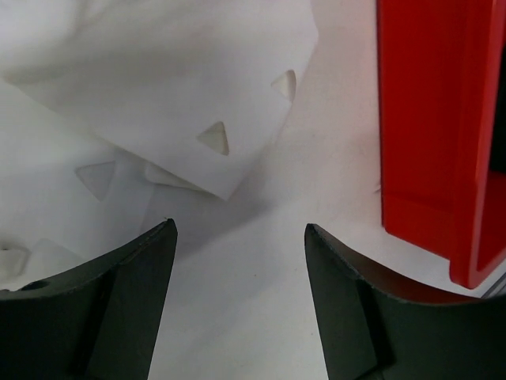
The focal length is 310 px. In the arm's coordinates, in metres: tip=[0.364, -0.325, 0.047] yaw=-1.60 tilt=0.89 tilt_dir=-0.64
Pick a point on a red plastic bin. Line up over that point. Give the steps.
Red plastic bin: pixel (439, 47)
Going straight down, the gripper lands at: (209, 214)
Gap right in the picture: about 0.127 m
Gap up in the picture: about 0.097 m
Picture right, in the arm's axes = (cos(yaw), sin(yaw)) = (cos(-1.60), sin(-1.60)) = (-0.029, -1.000)
Picture up, in the arm's axes = (-sin(yaw), cos(yaw)) = (1.000, -0.029)
Move = gap right * picture right + gap up * picture up = 0.127 * (-0.029, -1.000) + 0.097 * (1.000, -0.029) = (0.093, -0.130) m
Goal = tip + move = (0.364, -0.325) + (0.093, -0.130) = (0.457, -0.455) m
Distance to move = sqrt(0.093^2 + (-0.130)^2) = 0.160 m
Lined up to begin with (within 0.02 m)? 0.160 >= 0.02, so no
